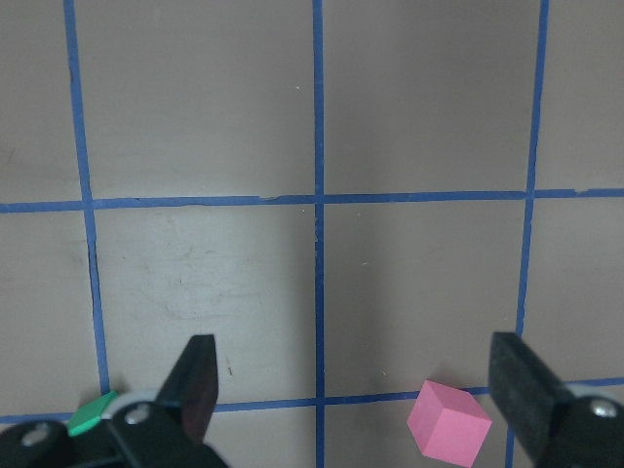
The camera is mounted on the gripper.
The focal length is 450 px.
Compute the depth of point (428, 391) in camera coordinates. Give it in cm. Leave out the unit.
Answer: 51.8
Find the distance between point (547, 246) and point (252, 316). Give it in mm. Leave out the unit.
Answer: 345
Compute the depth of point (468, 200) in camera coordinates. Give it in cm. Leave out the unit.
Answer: 50.1
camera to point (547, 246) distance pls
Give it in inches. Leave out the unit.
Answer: 20.4
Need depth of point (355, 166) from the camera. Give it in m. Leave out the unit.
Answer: 0.482
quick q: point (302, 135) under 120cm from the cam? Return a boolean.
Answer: True
